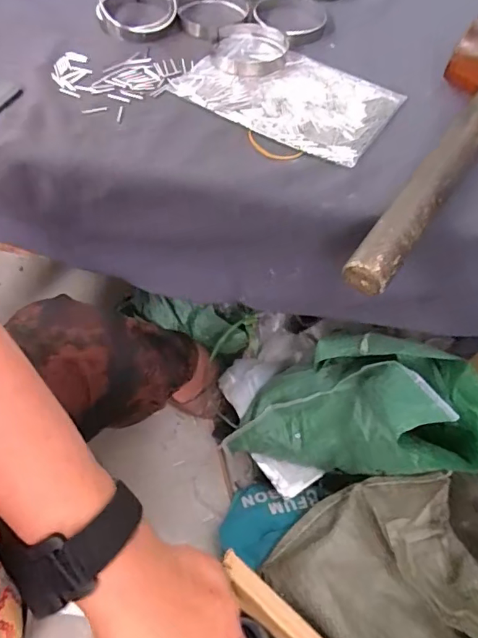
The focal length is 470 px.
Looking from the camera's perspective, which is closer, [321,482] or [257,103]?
[257,103]

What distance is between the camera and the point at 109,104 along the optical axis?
1.242ft

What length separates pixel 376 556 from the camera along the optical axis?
53.7 centimetres

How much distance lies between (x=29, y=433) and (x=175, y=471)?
49.7 centimetres

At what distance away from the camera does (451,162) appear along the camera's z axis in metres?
0.329

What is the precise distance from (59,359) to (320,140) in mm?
255

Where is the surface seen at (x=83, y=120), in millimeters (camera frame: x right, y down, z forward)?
(-124, -159, 364)

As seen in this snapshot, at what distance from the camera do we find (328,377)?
0.554m

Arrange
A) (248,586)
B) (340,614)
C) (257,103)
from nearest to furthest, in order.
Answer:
(248,586)
(257,103)
(340,614)

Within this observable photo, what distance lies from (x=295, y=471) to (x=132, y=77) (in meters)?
0.479

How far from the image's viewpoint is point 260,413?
1.957 feet

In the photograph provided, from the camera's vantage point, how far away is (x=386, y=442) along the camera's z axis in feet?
1.771

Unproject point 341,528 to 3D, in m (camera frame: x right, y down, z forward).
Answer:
(0.114, 0.234, 0.548)

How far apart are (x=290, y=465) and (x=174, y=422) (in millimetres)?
217

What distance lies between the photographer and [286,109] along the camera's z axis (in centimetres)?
38.5

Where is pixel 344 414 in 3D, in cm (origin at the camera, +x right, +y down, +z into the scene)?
(12.6, 11.3, 57.7)

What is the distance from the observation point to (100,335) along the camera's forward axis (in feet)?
1.130

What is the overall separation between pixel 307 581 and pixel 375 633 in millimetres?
78

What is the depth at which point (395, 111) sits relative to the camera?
1.287ft

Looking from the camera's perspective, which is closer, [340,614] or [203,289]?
[203,289]

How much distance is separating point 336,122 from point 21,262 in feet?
1.458

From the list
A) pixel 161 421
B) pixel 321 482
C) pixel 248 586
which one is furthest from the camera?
pixel 161 421

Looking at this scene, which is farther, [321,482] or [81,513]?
[321,482]
